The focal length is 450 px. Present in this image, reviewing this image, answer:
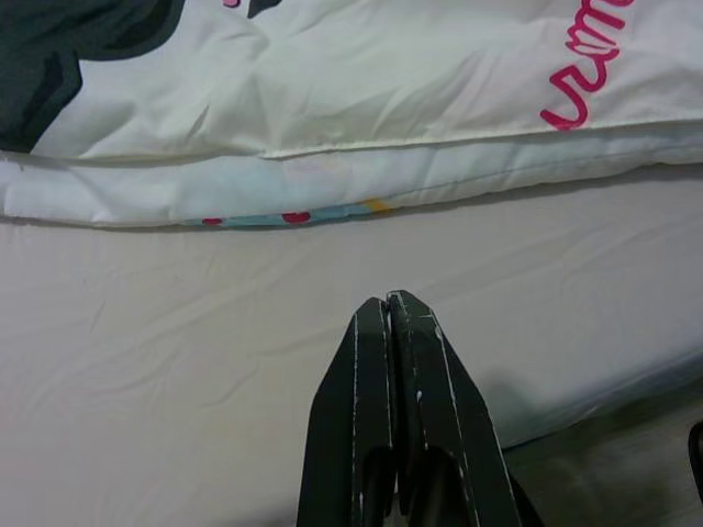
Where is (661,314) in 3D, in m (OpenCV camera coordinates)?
(0.147, 0.024, 0.213)

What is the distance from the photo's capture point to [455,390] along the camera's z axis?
0.234 feet

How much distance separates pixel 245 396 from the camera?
0.722ft

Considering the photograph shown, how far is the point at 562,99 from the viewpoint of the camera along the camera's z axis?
7.95 inches

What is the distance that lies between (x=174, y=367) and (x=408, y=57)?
7.60 inches

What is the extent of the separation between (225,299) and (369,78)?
0.133 metres

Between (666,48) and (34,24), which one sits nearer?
(666,48)

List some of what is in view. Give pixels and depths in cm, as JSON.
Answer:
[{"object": "bare beige sheet", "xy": [221, 361], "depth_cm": 22.6}]

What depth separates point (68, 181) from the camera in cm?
24.0

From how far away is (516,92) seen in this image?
20.4 centimetres

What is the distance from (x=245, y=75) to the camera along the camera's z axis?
0.219 meters

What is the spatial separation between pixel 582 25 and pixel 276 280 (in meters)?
0.191

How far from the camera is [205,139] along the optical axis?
220mm

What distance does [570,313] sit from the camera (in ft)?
0.711

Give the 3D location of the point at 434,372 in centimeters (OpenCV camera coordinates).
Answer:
(1.3, 1.8, 7.4)

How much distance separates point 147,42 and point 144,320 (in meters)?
0.145
